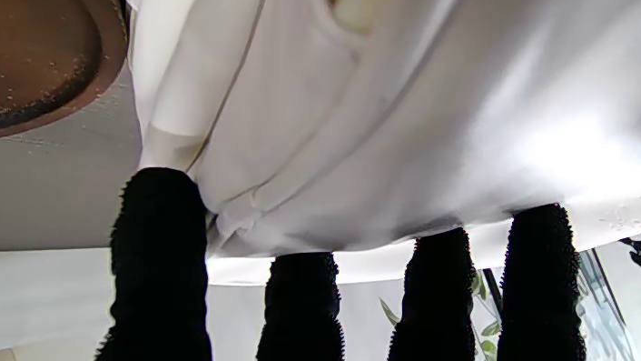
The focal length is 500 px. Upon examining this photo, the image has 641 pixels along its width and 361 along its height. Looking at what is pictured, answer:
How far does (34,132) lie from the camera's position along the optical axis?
21.9 centimetres

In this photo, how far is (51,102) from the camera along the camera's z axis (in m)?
0.172

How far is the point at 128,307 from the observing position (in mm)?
80

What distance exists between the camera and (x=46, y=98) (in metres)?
0.171

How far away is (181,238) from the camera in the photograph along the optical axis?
86 millimetres

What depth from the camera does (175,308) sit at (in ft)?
0.266

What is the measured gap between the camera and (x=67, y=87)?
0.167m
